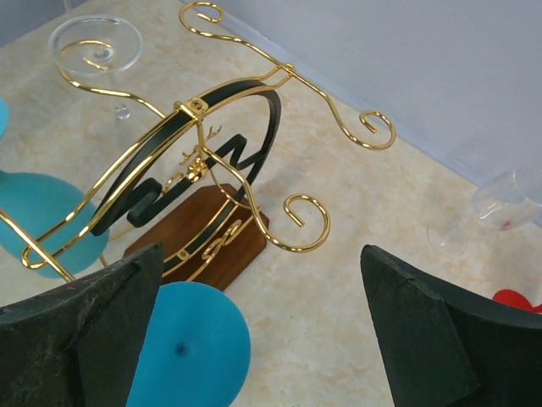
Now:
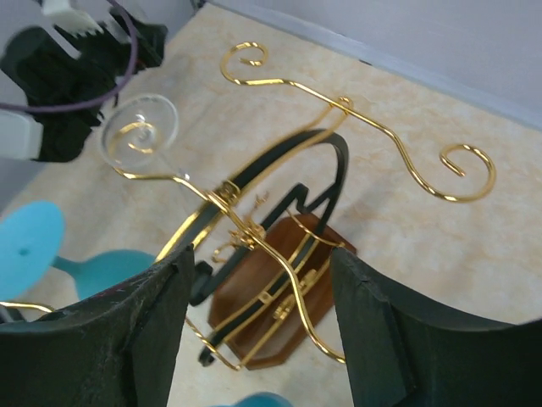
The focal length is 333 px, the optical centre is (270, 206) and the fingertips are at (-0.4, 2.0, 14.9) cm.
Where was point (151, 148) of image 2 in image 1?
[106, 66]
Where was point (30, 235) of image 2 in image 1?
out of view
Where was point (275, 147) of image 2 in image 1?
[233, 83]
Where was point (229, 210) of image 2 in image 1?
[198, 120]
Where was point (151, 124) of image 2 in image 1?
[110, 45]
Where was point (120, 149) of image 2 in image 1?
[72, 57]
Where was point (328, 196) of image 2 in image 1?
[254, 160]
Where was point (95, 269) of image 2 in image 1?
[21, 184]
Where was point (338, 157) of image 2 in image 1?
[270, 119]
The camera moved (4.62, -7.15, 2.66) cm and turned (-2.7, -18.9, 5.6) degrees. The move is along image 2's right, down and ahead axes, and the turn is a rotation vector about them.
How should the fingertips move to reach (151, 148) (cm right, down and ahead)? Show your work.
Same point in image 1: (106, 66)
Lens distortion: small
Corrected for the turn = (106, 66) rotated by (2.7, 18.9, -5.6) degrees = (213, 73)
Shift in y = 73 - 148 = -75 px
Pixels from centre = 73 - 206 = -133 px
Depth = (focal length * move down - pixels from centre * move ahead) / shift = (333 * (-7.15) - (-133) * 2.66) / (-75) = (-2380.95 - (-353.78)) / (-75) = -2027.17 / (-75) = 27.0 cm
Right of the camera = (x - centre x) * depth / focal length = (151 - 270) * 27.0 / 333 = -9.6 cm
Down from the camera = (y - centre y) * depth / focal length = (148 - 206) * 27.0 / 333 = -4.7 cm
Offset = (right, down, depth) - fingertips = (-9.6, -4.7, 27.0) - (-0.4, 2.0, 14.9) = (-9.2, -6.7, 12.1) cm
If I closed now, would that point be between the fingertips? no
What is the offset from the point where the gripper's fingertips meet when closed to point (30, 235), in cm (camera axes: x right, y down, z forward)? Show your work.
Same point in image 1: out of view, so can't triangulate
Depth ≈ 23.9 cm
Right of the camera ≈ -17.5 cm
Down from the camera ≈ 2.1 cm
Offset = (right, down, depth) - fingertips = (-17.5, 2.1, 23.9) - (-0.4, 2.0, 14.9) = (-17.1, 0.1, 9.0) cm
If I closed now, would that point be between the fingertips? no
